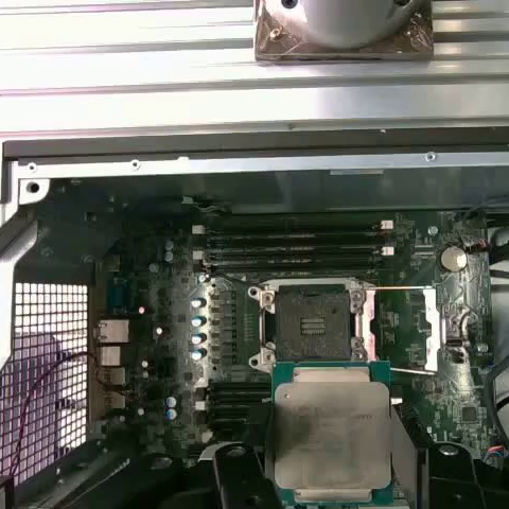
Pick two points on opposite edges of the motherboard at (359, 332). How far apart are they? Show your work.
Real size ≈ 28.2 cm
Endpoints: (130, 338), (490, 330)
Size in pixels = √((490 − 130)² + (338 − 330)²) = 360 px
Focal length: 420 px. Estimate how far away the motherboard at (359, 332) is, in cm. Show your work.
Depth = focal length × real size ÷ size in pixels = 420 × 28.2 ÷ 360 = 32.9 cm
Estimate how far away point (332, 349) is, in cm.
33.1
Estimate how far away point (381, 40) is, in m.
0.365
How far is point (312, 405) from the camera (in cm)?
15.6
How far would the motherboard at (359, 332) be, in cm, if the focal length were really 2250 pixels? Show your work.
Depth = focal length × real size ÷ size in pixels = 2250 × 28.2 ÷ 360 = 176.2 cm
